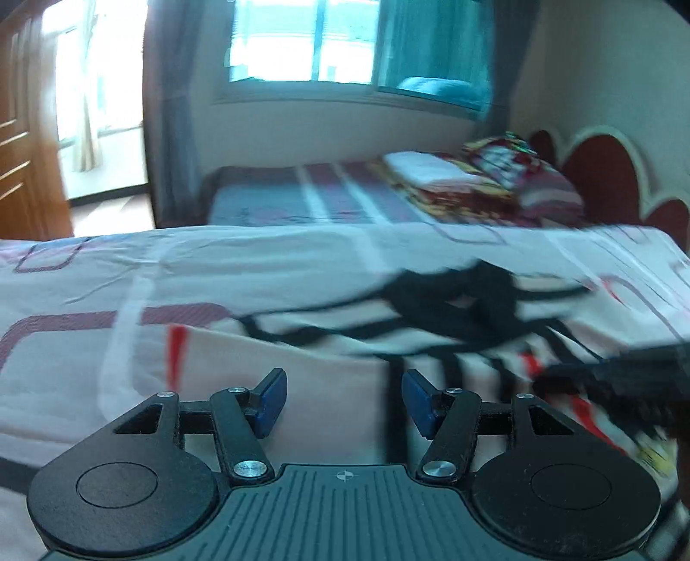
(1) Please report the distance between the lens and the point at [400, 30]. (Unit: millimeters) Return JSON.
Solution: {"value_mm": 2023}
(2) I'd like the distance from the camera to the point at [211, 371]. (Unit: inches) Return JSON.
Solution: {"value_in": 6.6}
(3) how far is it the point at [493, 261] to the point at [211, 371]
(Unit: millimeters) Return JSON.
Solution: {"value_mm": 310}
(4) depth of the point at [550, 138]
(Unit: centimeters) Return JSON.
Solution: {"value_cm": 162.8}
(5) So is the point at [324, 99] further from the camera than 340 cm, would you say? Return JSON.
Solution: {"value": false}
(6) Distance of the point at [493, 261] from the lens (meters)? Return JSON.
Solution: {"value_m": 0.339}
